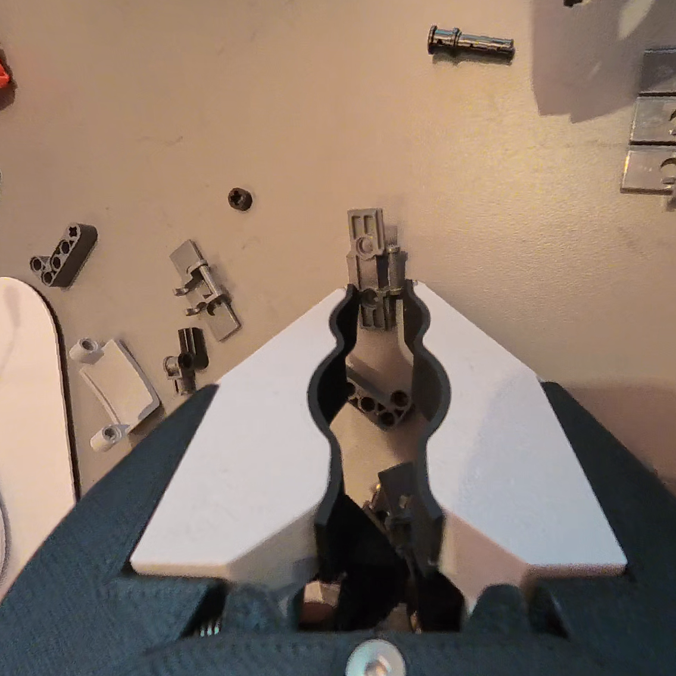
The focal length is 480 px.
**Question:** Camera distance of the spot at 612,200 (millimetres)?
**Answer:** 127 mm

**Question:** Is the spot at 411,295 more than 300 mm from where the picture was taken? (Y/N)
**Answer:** N

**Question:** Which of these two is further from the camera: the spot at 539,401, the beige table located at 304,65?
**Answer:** the beige table located at 304,65

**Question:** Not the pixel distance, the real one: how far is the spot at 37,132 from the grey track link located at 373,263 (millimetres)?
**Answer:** 165 mm

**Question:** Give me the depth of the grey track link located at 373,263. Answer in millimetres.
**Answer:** 148 mm

